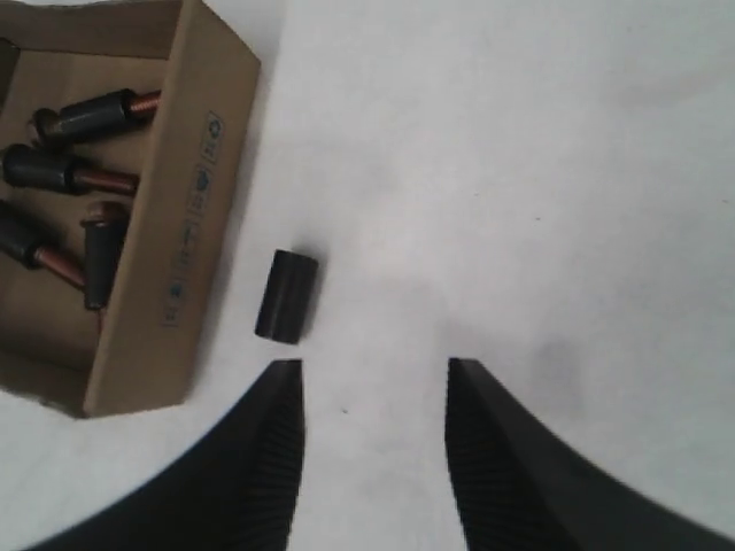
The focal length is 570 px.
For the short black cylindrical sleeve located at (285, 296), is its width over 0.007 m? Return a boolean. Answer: true
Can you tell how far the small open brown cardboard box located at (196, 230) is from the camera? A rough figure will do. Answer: ~22 cm
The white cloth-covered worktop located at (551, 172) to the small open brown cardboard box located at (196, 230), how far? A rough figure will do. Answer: ~14 cm
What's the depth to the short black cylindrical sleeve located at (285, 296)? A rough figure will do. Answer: ~21 cm
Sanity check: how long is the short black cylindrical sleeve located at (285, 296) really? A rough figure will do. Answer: ~3 cm
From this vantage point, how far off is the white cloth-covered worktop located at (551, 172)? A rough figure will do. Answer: ~21 cm
